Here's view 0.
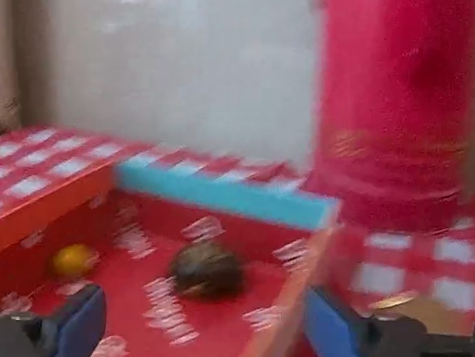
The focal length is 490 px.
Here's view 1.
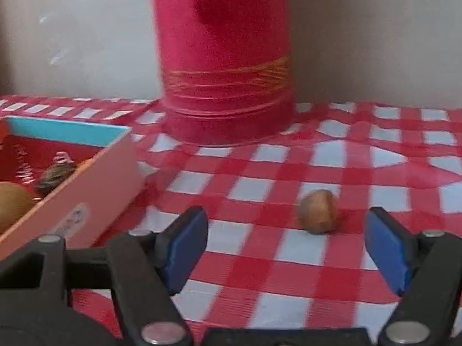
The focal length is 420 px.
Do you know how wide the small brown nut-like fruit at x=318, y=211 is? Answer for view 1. The physical width of the small brown nut-like fruit at x=318, y=211 comes out to 0.029 m.
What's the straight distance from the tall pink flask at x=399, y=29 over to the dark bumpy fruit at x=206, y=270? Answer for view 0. Measured point to point, the tall pink flask at x=399, y=29 and the dark bumpy fruit at x=206, y=270 are 0.219 m apart.
